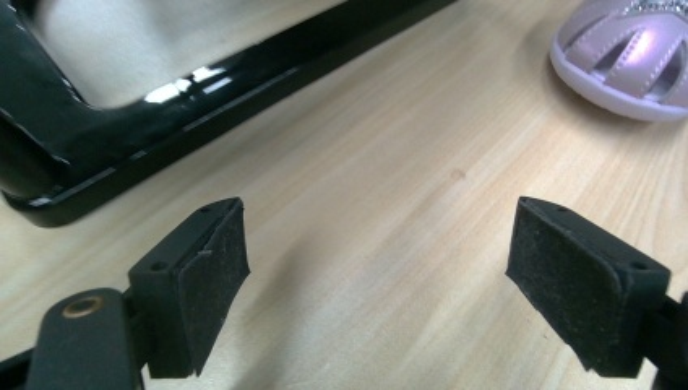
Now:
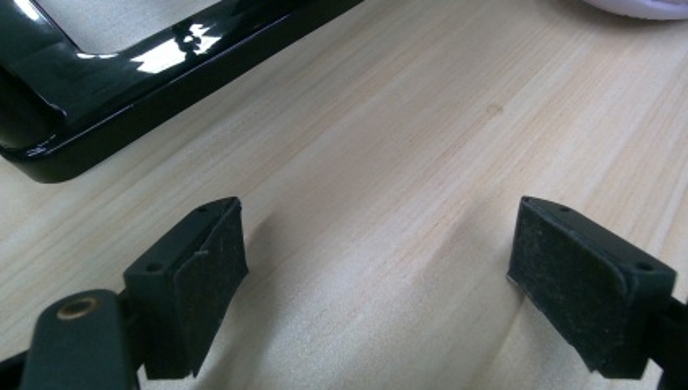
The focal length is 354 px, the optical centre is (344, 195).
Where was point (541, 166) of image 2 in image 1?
[494, 230]
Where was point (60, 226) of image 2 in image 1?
[58, 270]
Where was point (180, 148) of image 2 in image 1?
[173, 199]
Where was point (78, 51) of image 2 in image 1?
[83, 103]
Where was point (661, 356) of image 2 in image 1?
on the gripper
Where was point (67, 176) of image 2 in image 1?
[65, 221]
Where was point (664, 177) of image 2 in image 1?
hidden
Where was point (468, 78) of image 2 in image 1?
[437, 144]
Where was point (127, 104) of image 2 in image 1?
[127, 158]
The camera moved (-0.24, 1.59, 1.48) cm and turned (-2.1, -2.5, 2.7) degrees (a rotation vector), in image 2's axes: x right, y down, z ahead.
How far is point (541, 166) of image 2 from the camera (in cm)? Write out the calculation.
Same point in image 1: (494, 230)
Lens distortion: small
Corrected for the turn = (494, 230) rotated by (2.1, 2.5, -2.7) degrees = (513, 210)
Parallax in y = 210 − 166 = 44 px
Pixels from centre = 210 − 195 = 15 px
Depth = (focal length × move down − pixels from centre × move ahead) / parallax = (354 × 1.59 − 15 × 1.48) / 44 = (562.86 − 22.2) / 44 = 540.66 / 44 = 12.3 cm
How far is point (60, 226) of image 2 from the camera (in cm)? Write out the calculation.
Same point in image 1: (58, 270)
Lens distortion: small
Corrected for the turn = (58, 270) rotated by (2.1, 2.5, -2.7) degrees = (88, 267)
Parallax in y = 267 − 226 = 41 px
Pixels from centre = 267 − 195 = 72 px
Depth = (focal length × move down − pixels from centre × move ahead) / parallax = (354 × 1.59 − 72 × 1.48) / 41 = (562.86 − 106.56) / 41 = 456.3 / 41 = 11.1 cm
